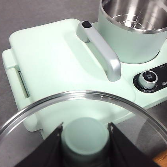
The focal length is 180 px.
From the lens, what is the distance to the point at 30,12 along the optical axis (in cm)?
58.0

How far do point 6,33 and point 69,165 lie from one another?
1.630 ft

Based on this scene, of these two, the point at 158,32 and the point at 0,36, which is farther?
the point at 0,36

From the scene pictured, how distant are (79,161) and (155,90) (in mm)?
286

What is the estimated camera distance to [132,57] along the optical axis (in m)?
0.371

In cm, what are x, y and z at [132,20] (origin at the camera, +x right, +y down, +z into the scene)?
(11.8, -15.3, 43.7)

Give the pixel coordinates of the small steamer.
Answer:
(137,25)

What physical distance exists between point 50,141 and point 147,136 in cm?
28.6

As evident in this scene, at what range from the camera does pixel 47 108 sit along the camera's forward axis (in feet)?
0.910

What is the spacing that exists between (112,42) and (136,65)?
7.4 cm

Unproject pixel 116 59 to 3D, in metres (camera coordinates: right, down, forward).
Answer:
(0.055, -0.040, 0.298)

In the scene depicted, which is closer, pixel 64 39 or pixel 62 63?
pixel 62 63

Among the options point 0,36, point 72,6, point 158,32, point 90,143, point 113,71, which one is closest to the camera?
point 90,143

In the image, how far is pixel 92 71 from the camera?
1.074 feet

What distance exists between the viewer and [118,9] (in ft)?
1.376

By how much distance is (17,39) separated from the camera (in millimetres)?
372

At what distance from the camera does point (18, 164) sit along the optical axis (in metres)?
0.075

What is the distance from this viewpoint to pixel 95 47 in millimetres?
321
